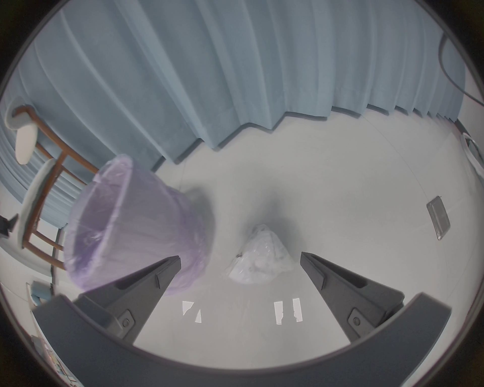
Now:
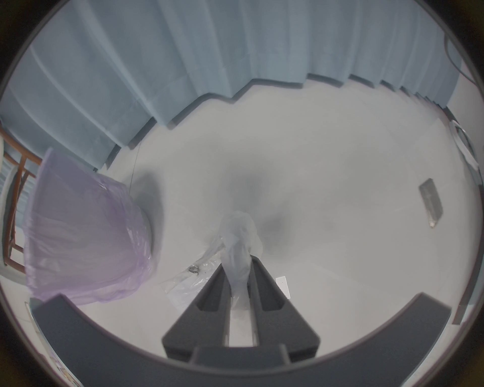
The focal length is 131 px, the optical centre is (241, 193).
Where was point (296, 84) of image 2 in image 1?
[322, 117]
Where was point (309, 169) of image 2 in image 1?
[335, 192]
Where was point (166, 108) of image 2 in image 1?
[216, 134]
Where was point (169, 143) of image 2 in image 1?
[216, 164]
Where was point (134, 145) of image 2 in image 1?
[179, 161]
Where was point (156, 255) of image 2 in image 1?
[207, 257]
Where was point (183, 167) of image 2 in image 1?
[233, 185]
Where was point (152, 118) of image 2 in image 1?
[199, 139]
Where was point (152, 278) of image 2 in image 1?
[200, 276]
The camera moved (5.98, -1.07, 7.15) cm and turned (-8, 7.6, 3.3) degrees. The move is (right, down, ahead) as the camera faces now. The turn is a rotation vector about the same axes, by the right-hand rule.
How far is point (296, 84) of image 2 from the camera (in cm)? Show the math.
In image 1: (322, 117)
Lens distortion: too large to triangulate
Depth: about 33.7 cm
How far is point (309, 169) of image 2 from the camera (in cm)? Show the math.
In image 1: (335, 192)
Lens distortion: too large to triangulate
Depth: about 22.1 cm
